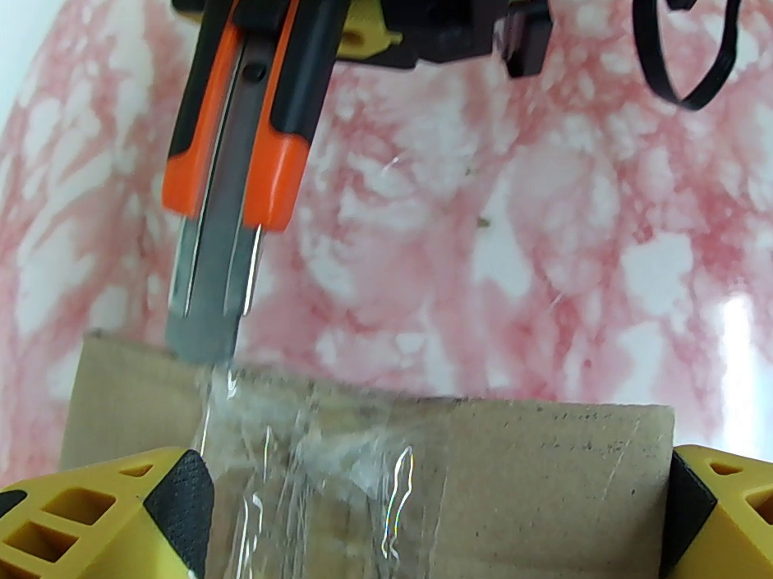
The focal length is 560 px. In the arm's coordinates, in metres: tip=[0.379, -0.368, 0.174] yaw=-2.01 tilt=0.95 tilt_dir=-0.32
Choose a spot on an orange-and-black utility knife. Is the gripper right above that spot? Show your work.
Orange-and-black utility knife: at (265, 50)
Where the gripper would land: (398, 468)
Error right in the image ≈ -0.027 m
Error up in the image ≈ 0.087 m
Image right, in the arm's axes = (cos(yaw), sin(yaw)) = (cos(-2.01), sin(-2.01)) = (-0.425, -0.905)
Image up, in the arm's axes = (-sin(yaw), cos(yaw)) = (0.905, -0.425)
Move = error right · image right + error up · image up = -0.027 · (-0.425, -0.905) + 0.087 · (0.905, -0.425) = (0.090, -0.013) m
Goal = tip + move = (0.379, -0.368) + (0.090, -0.013) = (0.469, -0.381) m
Length of the move = √(0.090² + (-0.013)²) = 0.091 m
Lined up (within 0.02 m)? 0.091 ≥ 0.02, so no
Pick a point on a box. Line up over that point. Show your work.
Box: at (540, 512)
Where the gripper would land: (398, 468)
Error right in the image ≈ 0.026 m
Error up in the image ≈ -0.010 m
Image right, in the arm's axes = (cos(yaw), sin(yaw)) = (cos(-2.01), sin(-2.01)) = (-0.425, -0.905)
Image up, in the arm's axes = (-sin(yaw), cos(yaw)) = (0.905, -0.425)
Move = error right · image right + error up · image up = 0.026 · (-0.425, -0.905) + (-0.010) · (0.905, -0.425) = (-0.020, -0.019) m
Goal = tip + move = (0.379, -0.368) + (-0.020, -0.019) = (0.359, -0.387) m
Length of the move = √((-0.020)² + (-0.019)²) = 0.028 m
Lined up before moving (within 0.02 m)? 0.028 ≥ 0.02, so no
